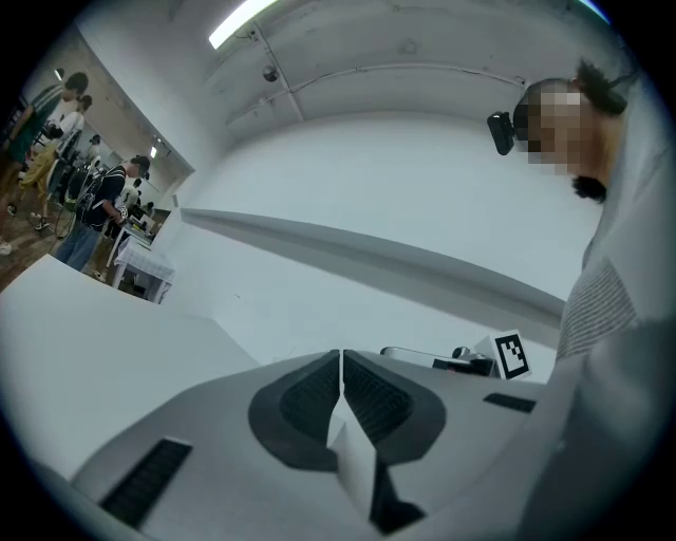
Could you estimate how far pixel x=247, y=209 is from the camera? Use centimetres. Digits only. 97.6
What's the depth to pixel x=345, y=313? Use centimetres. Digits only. 68.9
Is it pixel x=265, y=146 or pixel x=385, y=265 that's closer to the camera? pixel x=385, y=265
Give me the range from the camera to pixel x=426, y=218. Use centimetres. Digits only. 58.7
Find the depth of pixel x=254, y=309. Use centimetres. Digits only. 83.6
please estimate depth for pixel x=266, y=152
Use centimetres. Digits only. 140.9
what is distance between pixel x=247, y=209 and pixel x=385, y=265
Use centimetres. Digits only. 96.6
